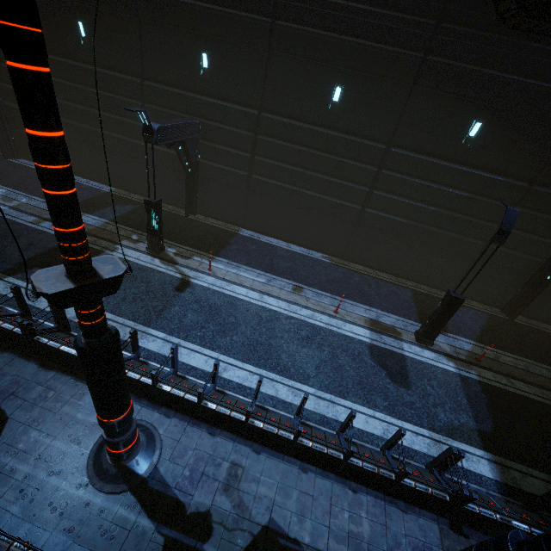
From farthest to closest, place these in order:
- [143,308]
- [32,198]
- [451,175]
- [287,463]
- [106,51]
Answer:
1. [32,198]
2. [106,51]
3. [451,175]
4. [143,308]
5. [287,463]

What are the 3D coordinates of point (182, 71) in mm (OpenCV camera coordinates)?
(-4291, -9393, 12656)

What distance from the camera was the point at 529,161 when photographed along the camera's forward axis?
11117 mm

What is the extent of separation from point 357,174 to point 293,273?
550 centimetres

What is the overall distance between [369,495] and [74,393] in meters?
7.60

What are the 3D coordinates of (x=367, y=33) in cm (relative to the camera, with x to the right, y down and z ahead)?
(340, -899, 1022)

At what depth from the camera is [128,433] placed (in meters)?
5.33

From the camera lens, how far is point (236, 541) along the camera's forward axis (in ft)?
17.6

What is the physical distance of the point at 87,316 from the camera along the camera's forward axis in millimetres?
3486

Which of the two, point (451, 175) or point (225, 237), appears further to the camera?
point (225, 237)

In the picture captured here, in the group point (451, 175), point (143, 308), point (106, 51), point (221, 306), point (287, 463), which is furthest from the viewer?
point (106, 51)

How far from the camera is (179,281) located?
11148 mm

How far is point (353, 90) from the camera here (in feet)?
37.4

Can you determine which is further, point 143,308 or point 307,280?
point 307,280

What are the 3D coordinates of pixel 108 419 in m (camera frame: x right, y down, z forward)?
(-2.89, 2.49, 4.75)

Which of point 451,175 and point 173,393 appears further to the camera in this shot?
point 451,175

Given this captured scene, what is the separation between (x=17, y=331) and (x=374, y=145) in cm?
1403

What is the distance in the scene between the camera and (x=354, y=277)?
46.3ft

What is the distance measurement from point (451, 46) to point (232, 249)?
38.2 ft

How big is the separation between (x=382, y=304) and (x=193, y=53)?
14076 millimetres

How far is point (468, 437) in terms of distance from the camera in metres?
8.17

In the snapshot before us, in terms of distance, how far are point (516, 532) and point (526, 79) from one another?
13.4 meters

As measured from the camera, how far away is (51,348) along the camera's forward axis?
7.11m
